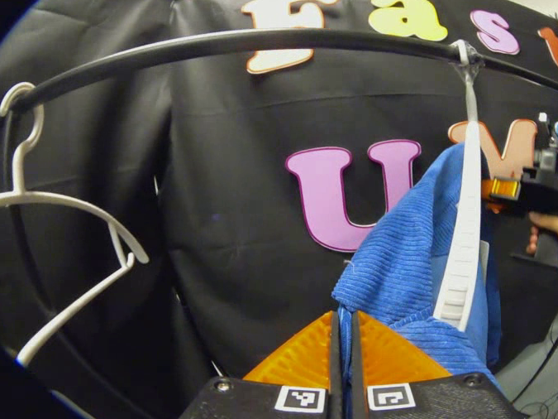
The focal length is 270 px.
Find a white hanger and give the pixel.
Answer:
(464, 227)

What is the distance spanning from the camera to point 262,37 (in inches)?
4.93

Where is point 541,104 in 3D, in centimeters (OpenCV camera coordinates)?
(79.7, -38.1, 45.3)

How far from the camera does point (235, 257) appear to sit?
0.614m

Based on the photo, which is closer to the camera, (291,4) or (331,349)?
(331,349)

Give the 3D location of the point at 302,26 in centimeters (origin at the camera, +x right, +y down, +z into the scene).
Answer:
(2.6, -50.9, 50.6)

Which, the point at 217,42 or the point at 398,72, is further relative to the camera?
the point at 398,72

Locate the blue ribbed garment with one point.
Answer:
[408,260]

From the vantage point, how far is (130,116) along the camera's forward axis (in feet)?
1.516

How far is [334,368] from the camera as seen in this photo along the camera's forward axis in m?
0.081

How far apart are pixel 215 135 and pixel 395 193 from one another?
1.473 feet

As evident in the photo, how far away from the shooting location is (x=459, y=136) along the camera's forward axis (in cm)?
47.6

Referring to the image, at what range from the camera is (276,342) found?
2.084 feet

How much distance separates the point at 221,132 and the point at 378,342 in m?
0.588

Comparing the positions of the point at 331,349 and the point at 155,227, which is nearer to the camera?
the point at 331,349

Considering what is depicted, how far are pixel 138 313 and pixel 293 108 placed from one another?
2.047 feet

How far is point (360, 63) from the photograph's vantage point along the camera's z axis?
1.679ft

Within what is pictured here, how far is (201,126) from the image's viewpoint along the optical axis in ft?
1.924

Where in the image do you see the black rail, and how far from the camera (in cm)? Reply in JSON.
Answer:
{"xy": [243, 45], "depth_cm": 12.7}

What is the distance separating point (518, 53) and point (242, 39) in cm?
94.1
